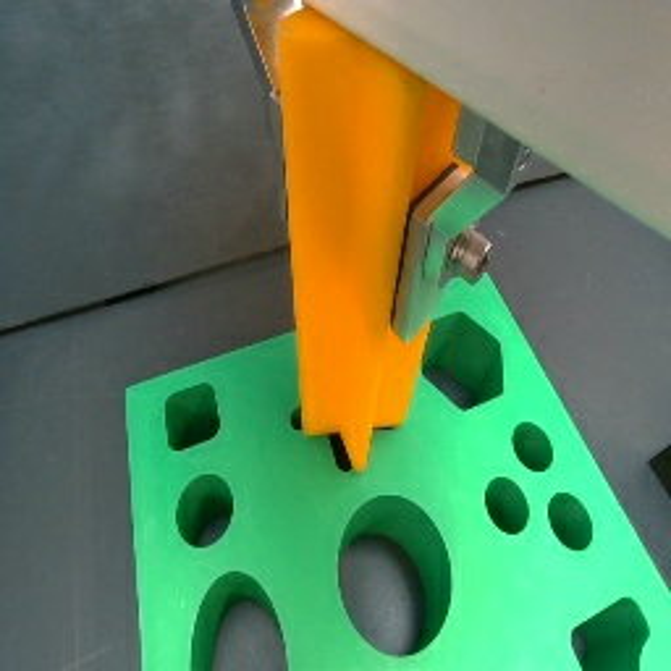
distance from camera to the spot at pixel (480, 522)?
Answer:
0.199 m
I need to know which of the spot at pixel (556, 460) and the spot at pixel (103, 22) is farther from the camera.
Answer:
the spot at pixel (103, 22)
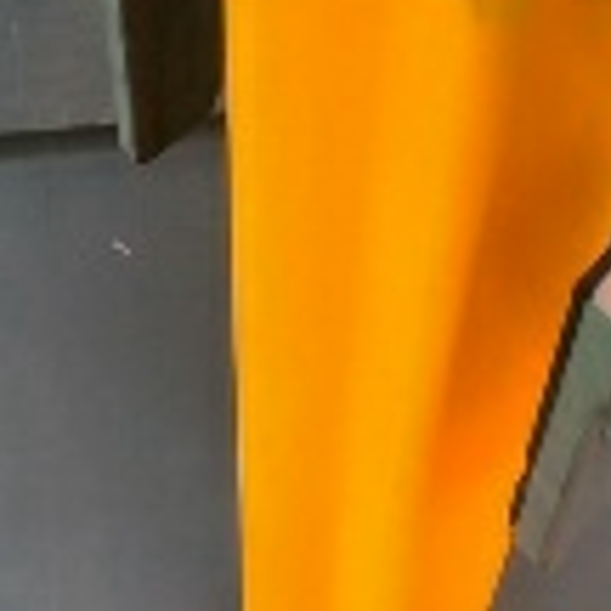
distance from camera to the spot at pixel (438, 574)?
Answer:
0.171 m
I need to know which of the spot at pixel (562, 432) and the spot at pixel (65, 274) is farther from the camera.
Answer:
the spot at pixel (65, 274)
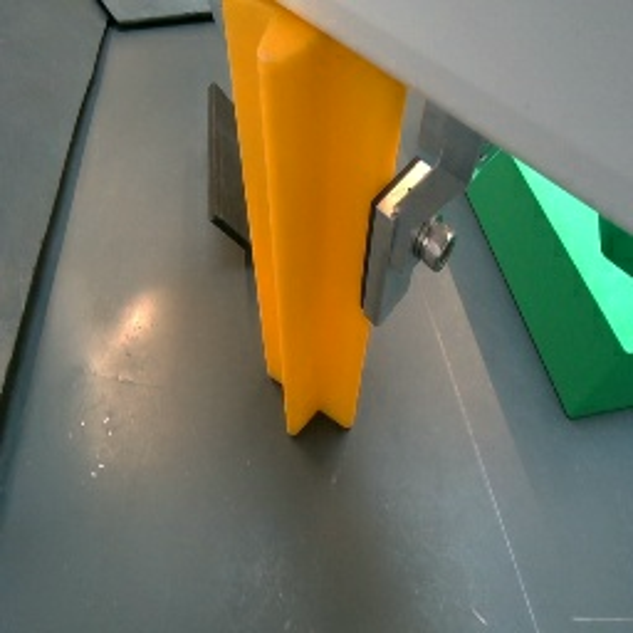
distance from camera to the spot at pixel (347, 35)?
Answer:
0.077 m
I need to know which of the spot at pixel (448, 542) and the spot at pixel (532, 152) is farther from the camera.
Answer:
the spot at pixel (448, 542)
